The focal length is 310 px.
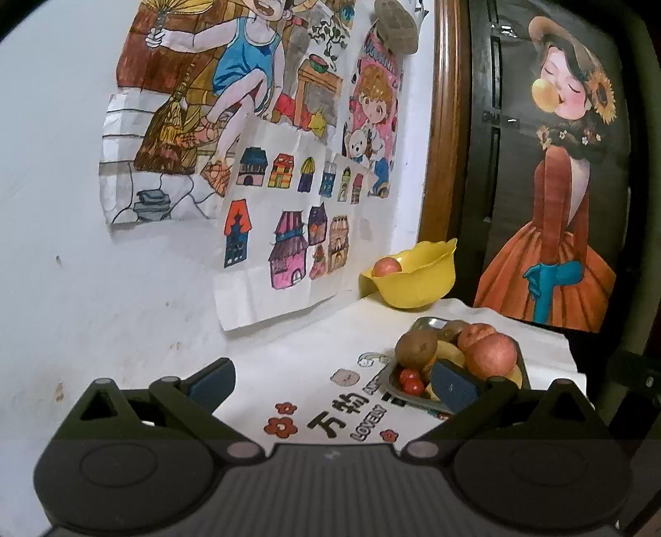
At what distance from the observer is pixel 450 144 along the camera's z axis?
69.7cm

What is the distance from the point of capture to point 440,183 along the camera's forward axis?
73.3cm

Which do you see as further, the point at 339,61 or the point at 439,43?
the point at 439,43

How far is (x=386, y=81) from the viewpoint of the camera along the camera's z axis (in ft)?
1.872

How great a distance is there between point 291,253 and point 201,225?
0.161 meters

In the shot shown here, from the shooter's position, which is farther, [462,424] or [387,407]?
[387,407]

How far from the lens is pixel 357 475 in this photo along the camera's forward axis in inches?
1.99

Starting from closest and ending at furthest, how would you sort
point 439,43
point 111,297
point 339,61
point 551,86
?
1. point 111,297
2. point 339,61
3. point 439,43
4. point 551,86

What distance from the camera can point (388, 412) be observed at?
1.017 ft

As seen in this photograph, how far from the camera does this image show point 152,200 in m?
0.243

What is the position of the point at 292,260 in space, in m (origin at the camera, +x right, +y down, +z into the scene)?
(-0.058, -0.036, 0.446)

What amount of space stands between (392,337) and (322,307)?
136 millimetres

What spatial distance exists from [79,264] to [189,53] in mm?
222

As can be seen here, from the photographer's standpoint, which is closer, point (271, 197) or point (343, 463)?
point (343, 463)

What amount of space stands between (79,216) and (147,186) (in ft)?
0.235

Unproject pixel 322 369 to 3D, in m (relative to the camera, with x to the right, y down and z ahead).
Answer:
(-0.013, 0.107, 0.384)

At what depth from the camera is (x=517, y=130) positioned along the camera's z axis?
792mm

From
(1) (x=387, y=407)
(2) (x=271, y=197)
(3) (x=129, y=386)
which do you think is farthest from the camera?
(2) (x=271, y=197)

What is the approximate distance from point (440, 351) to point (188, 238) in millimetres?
364

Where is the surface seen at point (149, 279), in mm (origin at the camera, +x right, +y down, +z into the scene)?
(-179, -7, 262)

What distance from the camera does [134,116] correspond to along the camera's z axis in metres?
0.194

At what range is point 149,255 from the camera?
25.6 cm

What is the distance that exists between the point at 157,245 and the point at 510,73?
1162 millimetres
